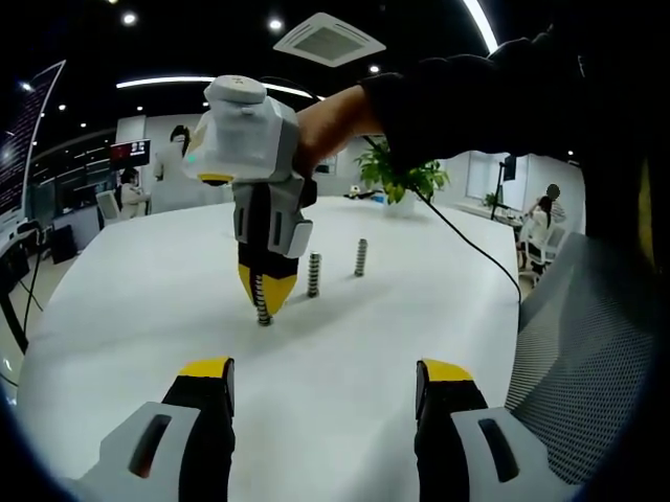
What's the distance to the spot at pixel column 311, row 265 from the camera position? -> Roughly 26.8 centimeters.
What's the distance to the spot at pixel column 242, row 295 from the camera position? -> Roughly 27.1 centimeters.
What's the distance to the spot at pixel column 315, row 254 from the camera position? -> Roughly 26.6 centimeters.
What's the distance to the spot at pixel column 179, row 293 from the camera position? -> Roughly 25.3 centimeters.
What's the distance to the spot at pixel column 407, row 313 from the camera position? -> Roughly 25.9 centimeters.
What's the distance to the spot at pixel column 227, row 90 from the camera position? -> Roughly 9.2 centimeters.
